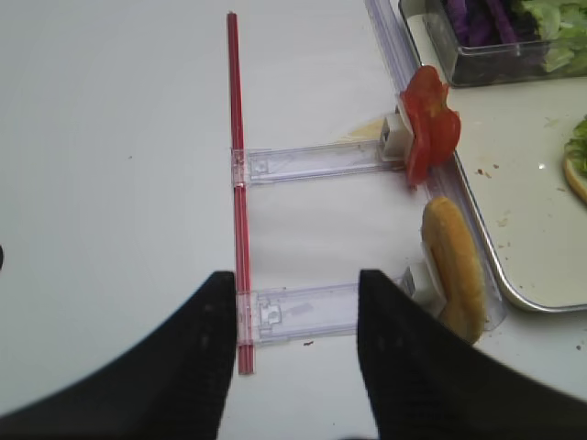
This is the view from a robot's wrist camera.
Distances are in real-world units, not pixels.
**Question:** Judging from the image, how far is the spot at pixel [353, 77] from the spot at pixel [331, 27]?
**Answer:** 0.073 meters

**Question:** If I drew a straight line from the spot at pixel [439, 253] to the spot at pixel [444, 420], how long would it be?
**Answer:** 0.198 meters

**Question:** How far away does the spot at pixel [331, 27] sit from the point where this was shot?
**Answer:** 0.463 meters

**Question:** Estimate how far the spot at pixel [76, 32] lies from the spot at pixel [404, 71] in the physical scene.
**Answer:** 0.333 meters

